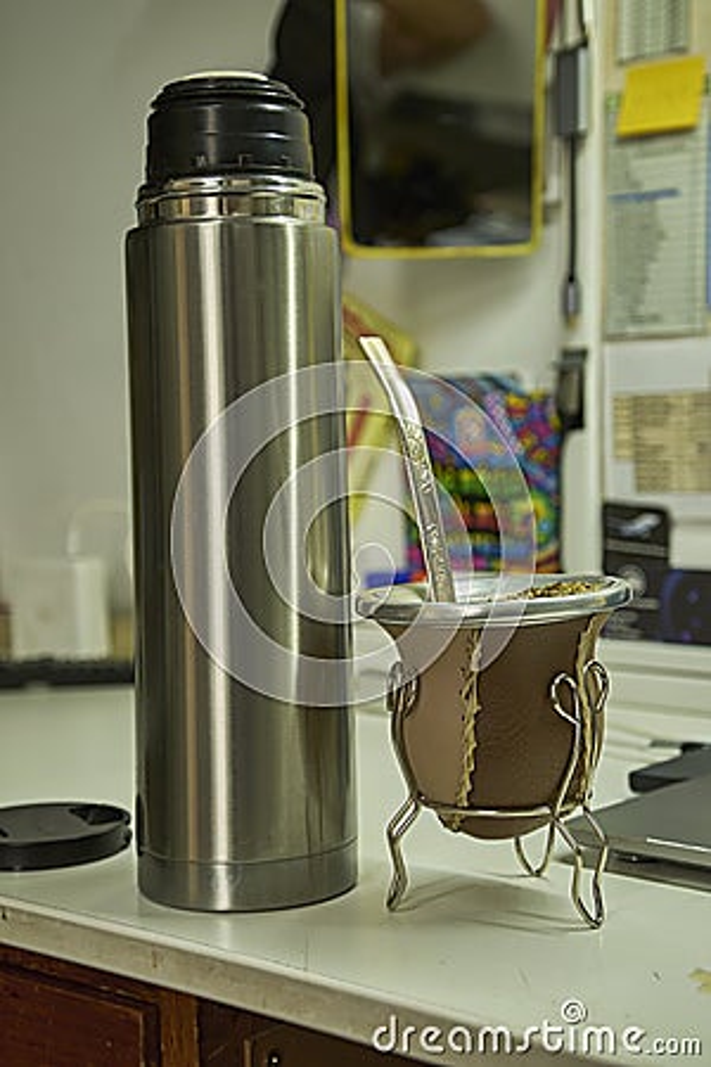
Q1. how long is the black plastic lid @ (226, 129)
In inches, please.
A1. approx. 2.3 inches

Q2. how long is the stainless steel thermos
In inches, please.
A2. approx. 12.2 inches

Q3. Please work out how wide the metal bombilla straw is. In inches, please.
A3. approx. 0.4 inches

Q4. How wide is the stainless steel thermos where the fingers would close on it, in inches?
A4. approx. 3.0 inches

Q5. Measure the straight-line distance from the stainless steel thermos @ (240, 508) to the black plastic lid @ (226, 129). In inches, please.
A5. approx. 5.5 inches

